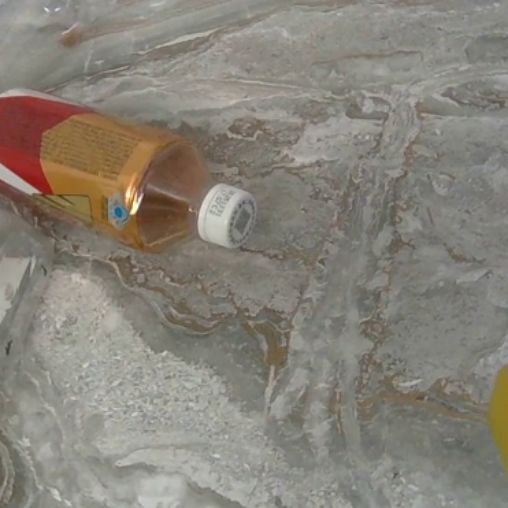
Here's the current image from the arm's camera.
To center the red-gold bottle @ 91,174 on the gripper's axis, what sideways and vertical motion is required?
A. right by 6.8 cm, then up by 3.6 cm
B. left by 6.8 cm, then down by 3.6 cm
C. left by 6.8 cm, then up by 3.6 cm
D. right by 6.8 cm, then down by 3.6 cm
B. left by 6.8 cm, then down by 3.6 cm
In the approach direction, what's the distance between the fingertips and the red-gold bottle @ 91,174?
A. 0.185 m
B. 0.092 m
A. 0.185 m
